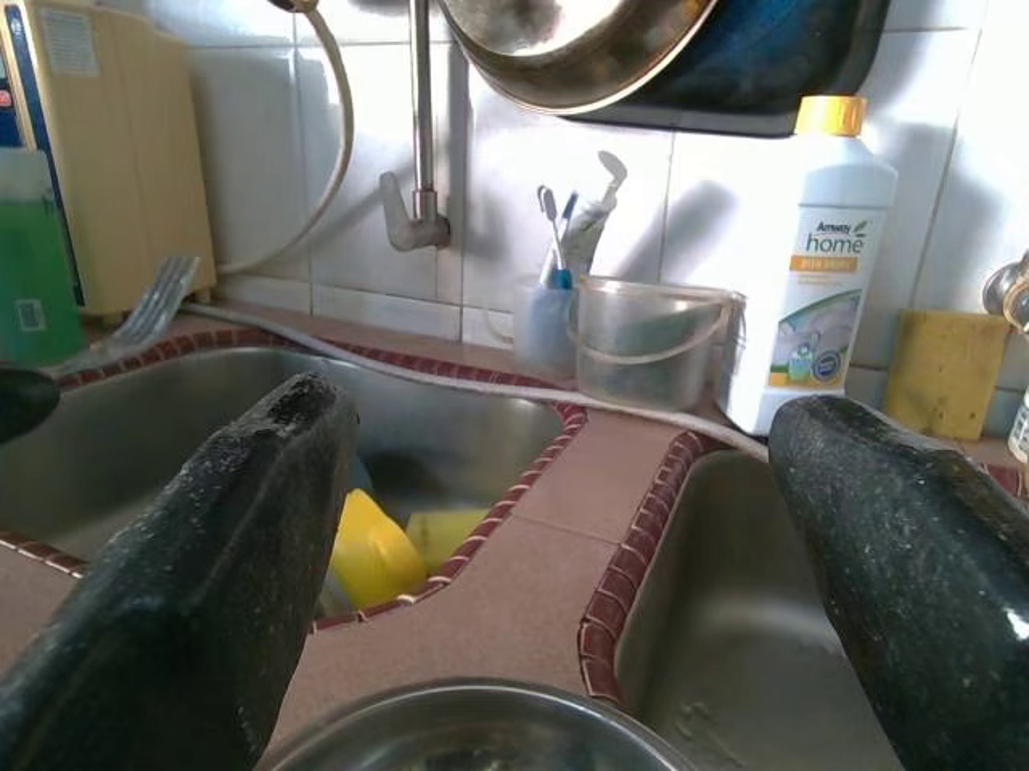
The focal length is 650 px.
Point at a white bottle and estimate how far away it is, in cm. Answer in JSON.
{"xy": [798, 330], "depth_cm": 42.6}
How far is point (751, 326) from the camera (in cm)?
44.4
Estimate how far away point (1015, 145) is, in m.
0.428
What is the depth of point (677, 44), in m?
0.432
